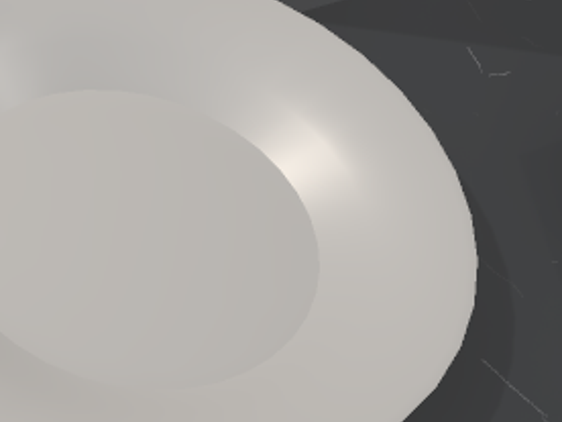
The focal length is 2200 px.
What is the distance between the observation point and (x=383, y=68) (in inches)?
27.00

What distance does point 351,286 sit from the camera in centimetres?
61.2

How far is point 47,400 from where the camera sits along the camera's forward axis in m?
0.56

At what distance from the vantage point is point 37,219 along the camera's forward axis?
604 mm

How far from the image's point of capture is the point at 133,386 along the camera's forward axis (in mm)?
575

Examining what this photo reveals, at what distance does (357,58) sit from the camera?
2.149 feet

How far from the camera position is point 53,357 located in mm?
574
